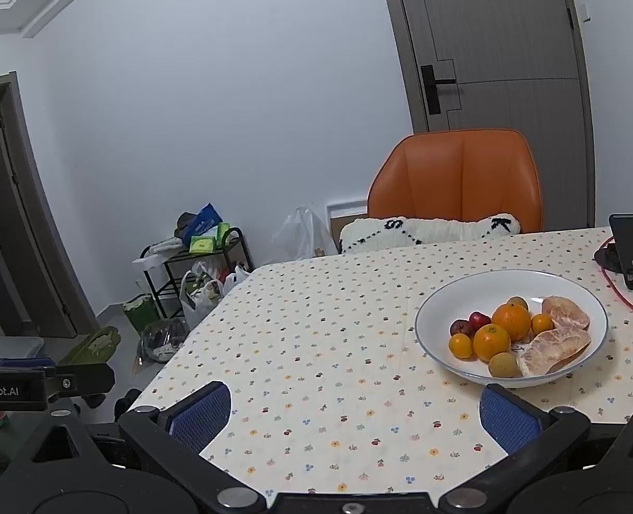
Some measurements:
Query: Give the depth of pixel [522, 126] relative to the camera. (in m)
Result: 1.594 m.
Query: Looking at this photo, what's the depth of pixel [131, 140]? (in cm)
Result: 215.8 cm.
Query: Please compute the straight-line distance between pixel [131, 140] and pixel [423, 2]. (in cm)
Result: 180.1 cm.
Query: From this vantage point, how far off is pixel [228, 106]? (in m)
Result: 1.937 m.
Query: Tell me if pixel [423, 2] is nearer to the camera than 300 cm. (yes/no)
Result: Yes.
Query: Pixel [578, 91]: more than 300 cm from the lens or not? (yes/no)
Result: No.
